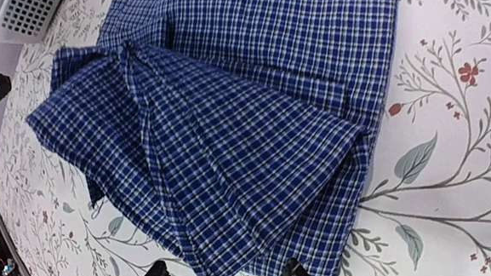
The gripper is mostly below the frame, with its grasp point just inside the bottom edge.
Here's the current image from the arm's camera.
Question: fingertips to the dark blue checked shirt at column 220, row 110, forward component along the tool axis only? A rough figure will do. Tell me briefly.
Answer: Looks like 7 cm.

Question: Where do I need to move, side to side and up and down, to be pointing at the dark blue checked shirt? A rough figure will do. Reply in plain English.
Answer: 0 cm left and 3 cm up to line up with the dark blue checked shirt.

